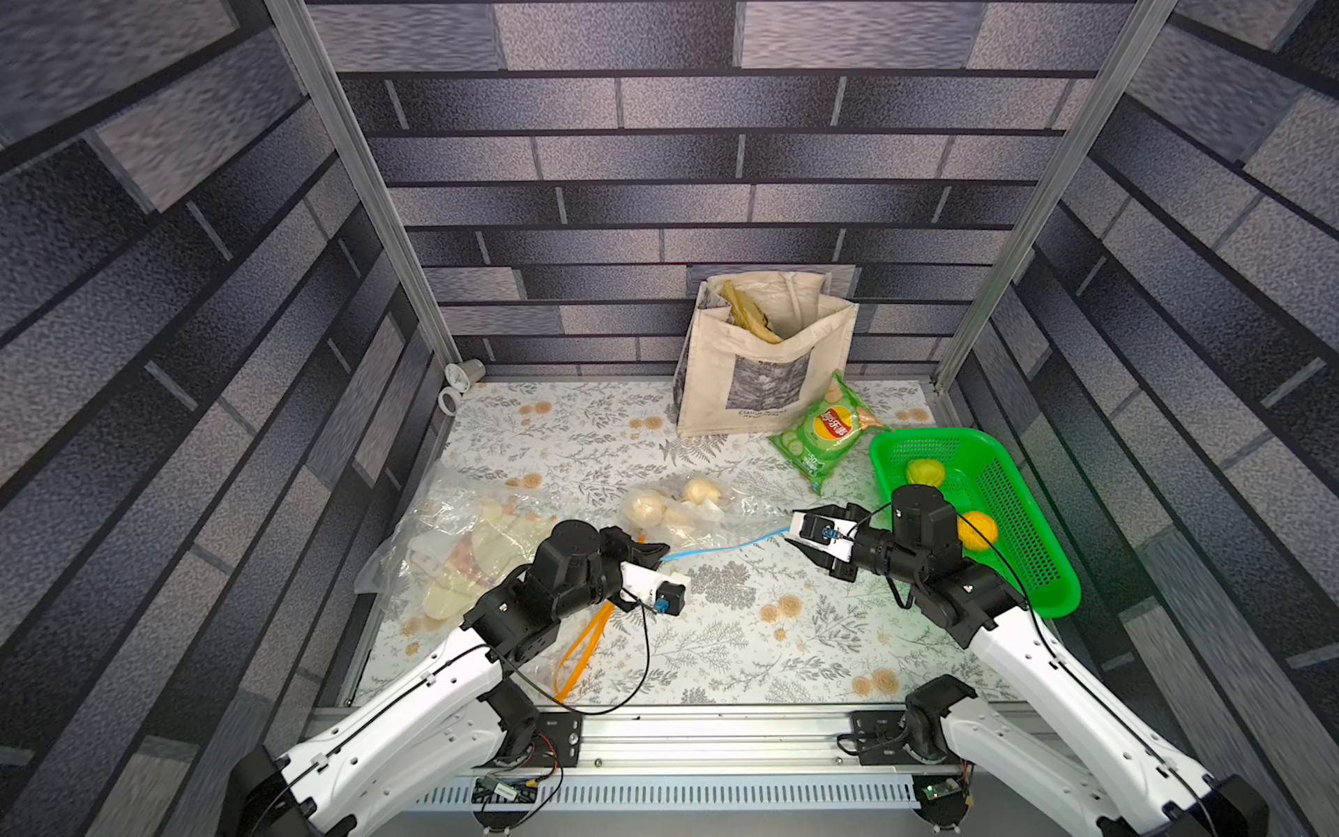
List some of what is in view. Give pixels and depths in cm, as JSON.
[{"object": "yellow snack packet in tote", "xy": [745, 311], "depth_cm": 96.9}, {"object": "green chips bag", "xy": [814, 445], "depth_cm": 101.4}, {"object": "beige canvas tote bag", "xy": [754, 352], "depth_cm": 91.1}]
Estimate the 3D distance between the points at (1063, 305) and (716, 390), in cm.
62.7
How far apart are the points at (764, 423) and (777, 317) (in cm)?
23.5
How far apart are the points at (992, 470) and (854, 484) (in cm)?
25.9
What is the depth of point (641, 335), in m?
1.175
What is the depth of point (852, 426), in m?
0.974
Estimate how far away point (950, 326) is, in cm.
116.2
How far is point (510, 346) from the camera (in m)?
1.199
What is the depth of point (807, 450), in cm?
101.6
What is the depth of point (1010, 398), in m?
1.033
